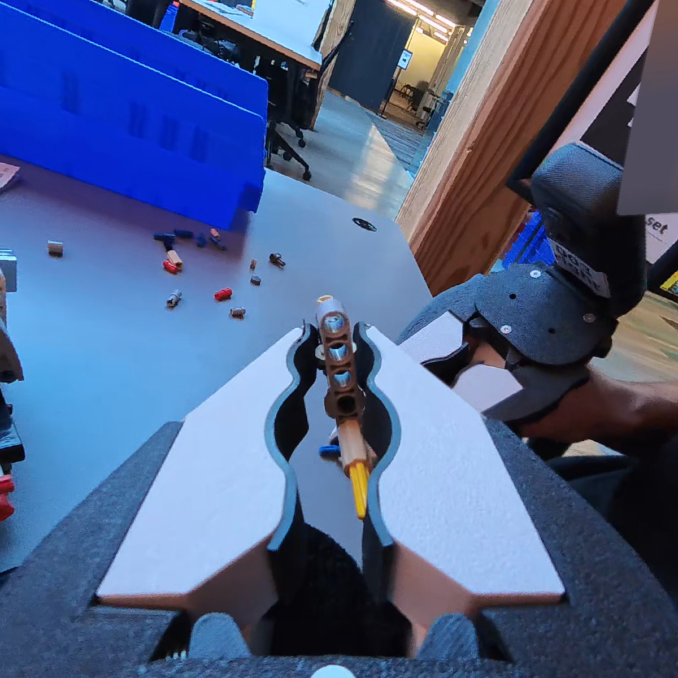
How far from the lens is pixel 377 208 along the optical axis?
364.7cm

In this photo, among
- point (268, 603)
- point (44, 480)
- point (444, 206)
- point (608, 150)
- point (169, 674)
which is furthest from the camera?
point (444, 206)

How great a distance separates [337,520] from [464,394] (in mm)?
91

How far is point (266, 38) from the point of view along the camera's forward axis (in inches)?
98.32

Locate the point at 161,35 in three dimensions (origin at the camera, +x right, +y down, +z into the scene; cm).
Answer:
(-18.2, -30.7, 50.2)

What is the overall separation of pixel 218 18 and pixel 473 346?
279.7cm

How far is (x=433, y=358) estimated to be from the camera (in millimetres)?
252

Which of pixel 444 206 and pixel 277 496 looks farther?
pixel 444 206

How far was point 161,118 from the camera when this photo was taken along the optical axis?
0.364 meters

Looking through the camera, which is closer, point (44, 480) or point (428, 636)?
point (428, 636)

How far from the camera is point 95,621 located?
0.057 metres

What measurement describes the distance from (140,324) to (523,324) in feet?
0.720

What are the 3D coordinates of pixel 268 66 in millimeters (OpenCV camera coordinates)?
(-464, -1775, 3216)

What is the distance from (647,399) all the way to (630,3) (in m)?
0.502

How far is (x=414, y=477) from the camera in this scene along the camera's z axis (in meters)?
0.080

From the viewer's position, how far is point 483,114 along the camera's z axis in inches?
29.92

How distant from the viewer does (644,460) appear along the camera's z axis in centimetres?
29.3

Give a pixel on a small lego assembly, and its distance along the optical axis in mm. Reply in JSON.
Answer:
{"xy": [340, 386], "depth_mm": 132}
